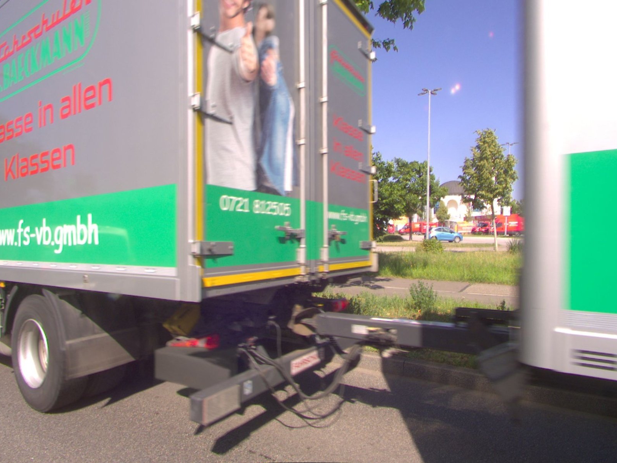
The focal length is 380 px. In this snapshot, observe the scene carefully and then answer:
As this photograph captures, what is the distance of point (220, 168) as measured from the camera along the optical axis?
2.15 meters

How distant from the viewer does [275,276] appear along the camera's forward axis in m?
2.60

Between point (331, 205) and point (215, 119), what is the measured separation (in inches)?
54.6

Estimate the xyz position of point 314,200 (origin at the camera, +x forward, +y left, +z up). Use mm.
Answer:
(2967, -51, 230)

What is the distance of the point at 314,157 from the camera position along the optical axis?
115 inches

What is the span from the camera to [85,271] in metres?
2.75

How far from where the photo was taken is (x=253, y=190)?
2.36 metres

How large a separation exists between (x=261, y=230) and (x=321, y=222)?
74 centimetres

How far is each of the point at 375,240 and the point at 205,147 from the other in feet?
8.05

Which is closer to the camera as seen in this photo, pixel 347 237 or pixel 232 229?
pixel 232 229

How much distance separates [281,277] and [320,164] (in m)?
0.95

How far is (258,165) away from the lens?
244 cm

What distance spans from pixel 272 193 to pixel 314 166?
21.8 inches

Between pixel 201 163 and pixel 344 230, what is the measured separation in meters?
1.59

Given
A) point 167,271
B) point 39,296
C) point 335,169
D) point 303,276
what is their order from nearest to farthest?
point 167,271 < point 303,276 < point 335,169 < point 39,296

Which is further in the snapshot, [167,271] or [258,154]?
[258,154]

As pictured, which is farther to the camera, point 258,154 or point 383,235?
point 383,235

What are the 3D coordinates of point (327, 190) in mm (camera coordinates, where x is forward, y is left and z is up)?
(3200, -164, 336)

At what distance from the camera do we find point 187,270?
6.96ft

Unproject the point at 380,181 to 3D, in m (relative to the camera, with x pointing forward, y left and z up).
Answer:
(4.11, -0.78, 0.52)

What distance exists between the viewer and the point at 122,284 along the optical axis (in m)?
6.91

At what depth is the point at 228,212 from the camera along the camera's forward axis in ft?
7.15

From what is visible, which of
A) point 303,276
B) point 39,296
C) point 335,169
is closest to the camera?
point 303,276
